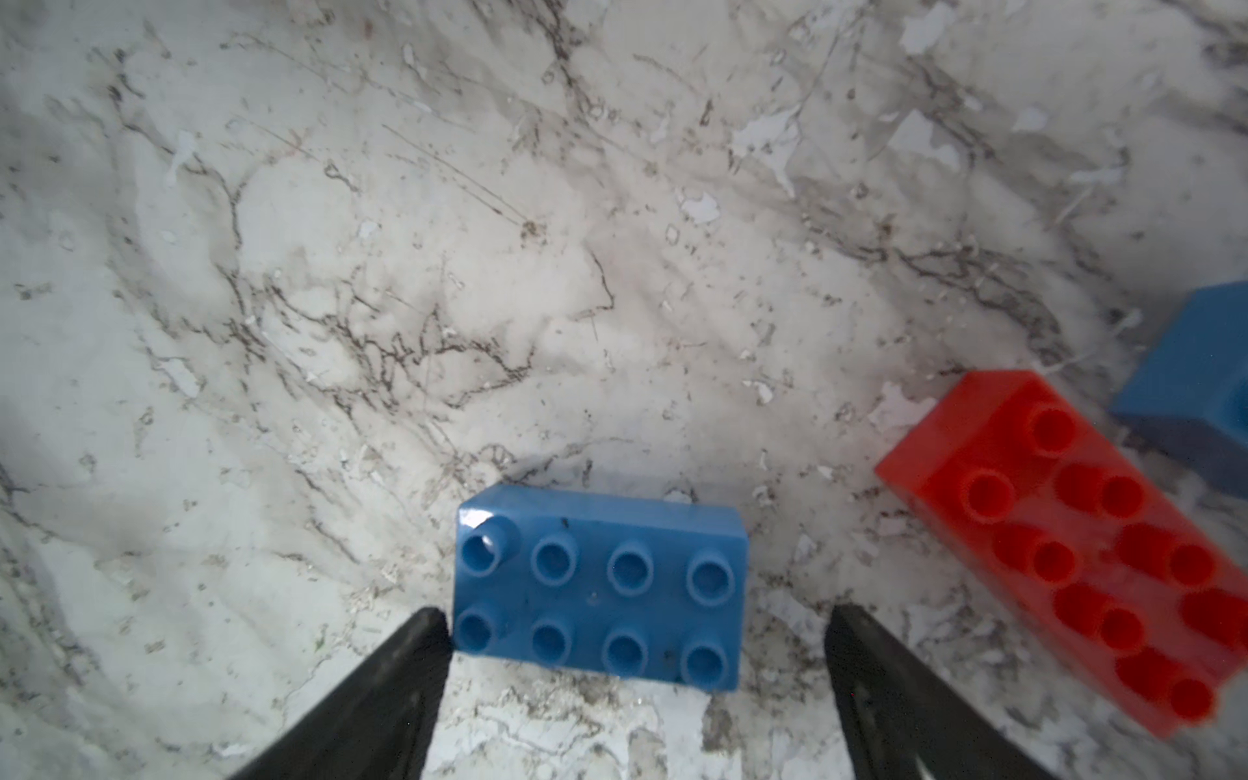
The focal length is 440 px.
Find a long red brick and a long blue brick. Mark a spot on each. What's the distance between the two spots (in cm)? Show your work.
Long red brick: pixel (1080, 548), depth ≈ 8.6 cm
Long blue brick: pixel (600, 587), depth ≈ 9.0 cm
Difference in the image plane ≈ 9.5 cm
Depth difference = 9.0 - 8.6 = 0.4 cm
Total distance = √(difference in the image plane² + depth difference²) = √(9.5² + 0.4²) = 9.5 cm
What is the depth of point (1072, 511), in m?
0.086
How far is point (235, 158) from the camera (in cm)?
12.2
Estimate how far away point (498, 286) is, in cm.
11.4
